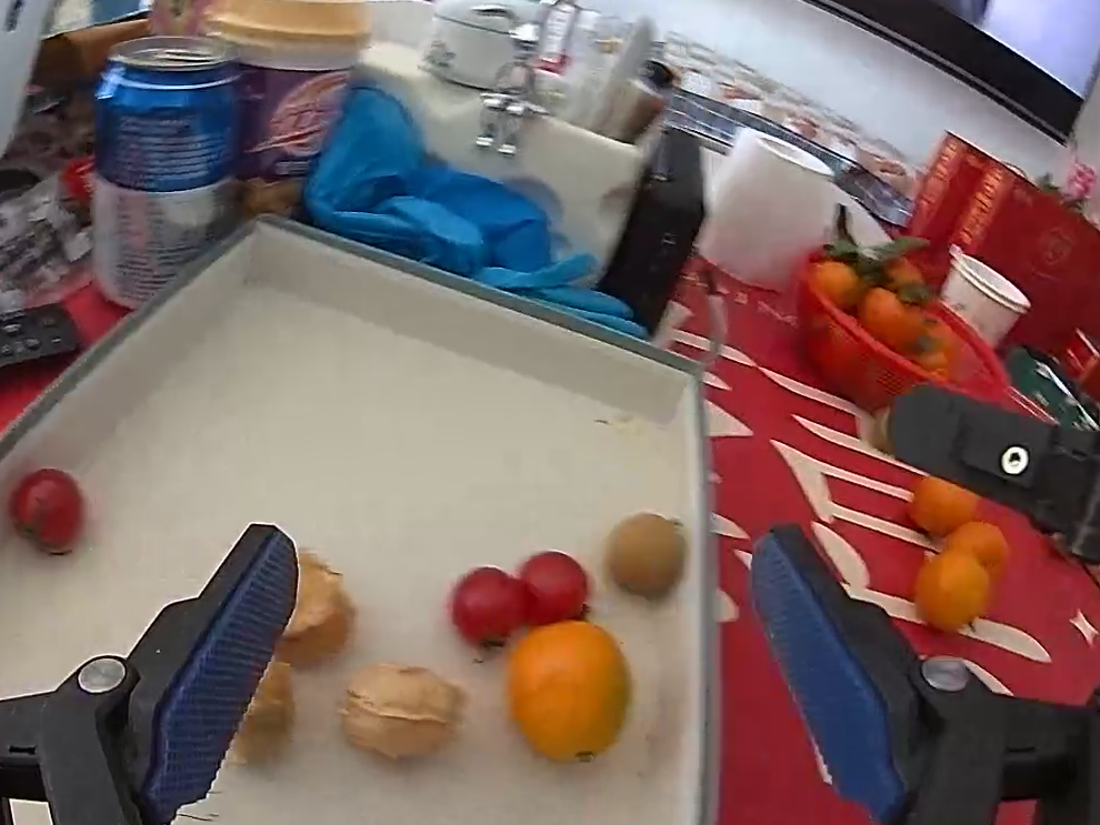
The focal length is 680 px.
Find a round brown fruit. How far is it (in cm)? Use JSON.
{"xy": [647, 553], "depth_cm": 21.2}
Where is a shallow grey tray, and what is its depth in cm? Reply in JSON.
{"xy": [427, 285], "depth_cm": 29.3}
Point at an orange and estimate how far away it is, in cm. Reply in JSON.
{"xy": [569, 688], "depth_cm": 15.6}
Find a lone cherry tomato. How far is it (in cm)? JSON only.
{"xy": [46, 505], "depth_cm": 15.8}
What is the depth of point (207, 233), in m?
0.264
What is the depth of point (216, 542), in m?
0.191
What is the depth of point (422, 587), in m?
0.202
